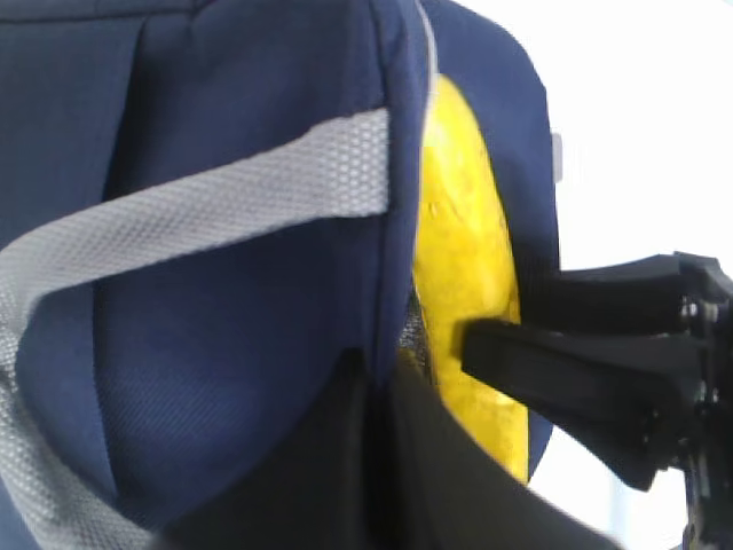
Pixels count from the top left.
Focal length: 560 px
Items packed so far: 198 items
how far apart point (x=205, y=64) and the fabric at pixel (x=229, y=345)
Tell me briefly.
Straight-line distance, point (x=205, y=64) to the fabric at pixel (x=229, y=345): 6.3cm.
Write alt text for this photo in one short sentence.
Black gripper fingers reach around a long yellow object at a navy fabric bag with a grey strap.
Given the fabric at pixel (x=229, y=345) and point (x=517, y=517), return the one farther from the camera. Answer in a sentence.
Seen from the camera, of the fabric at pixel (x=229, y=345) and point (x=517, y=517) the further one is the fabric at pixel (x=229, y=345).
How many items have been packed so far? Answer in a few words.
198 items
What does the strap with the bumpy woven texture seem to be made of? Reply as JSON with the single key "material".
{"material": "woven webbing"}
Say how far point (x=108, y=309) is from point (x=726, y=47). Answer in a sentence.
The direct distance between point (x=108, y=309) and point (x=726, y=47) works out to 67.7cm.
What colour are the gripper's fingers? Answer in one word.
Black
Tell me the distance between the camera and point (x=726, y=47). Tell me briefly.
From the lens, point (x=726, y=47) is about 59.3cm away.
